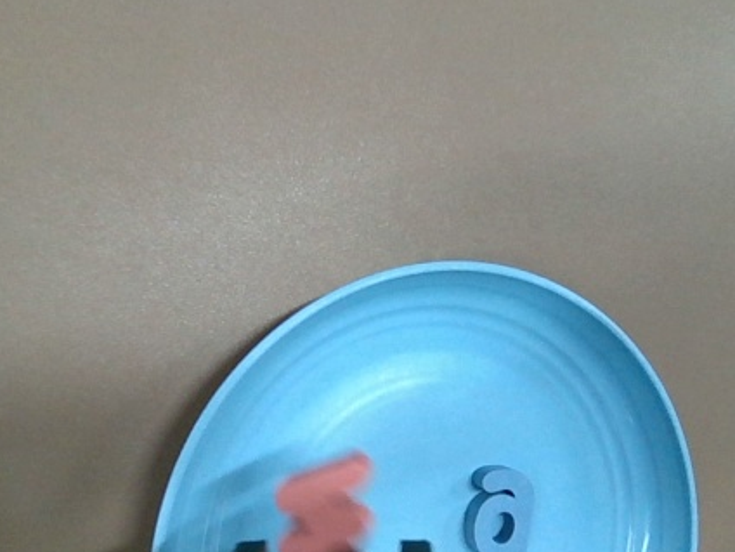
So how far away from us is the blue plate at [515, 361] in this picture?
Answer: 9.5 inches.
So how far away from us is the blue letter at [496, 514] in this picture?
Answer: 9.3 inches.
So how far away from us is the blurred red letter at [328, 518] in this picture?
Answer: 8.5 inches.
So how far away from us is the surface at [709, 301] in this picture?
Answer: 11.2 inches.
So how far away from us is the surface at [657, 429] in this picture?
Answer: 9.7 inches.
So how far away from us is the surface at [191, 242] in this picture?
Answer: 8.5 inches.
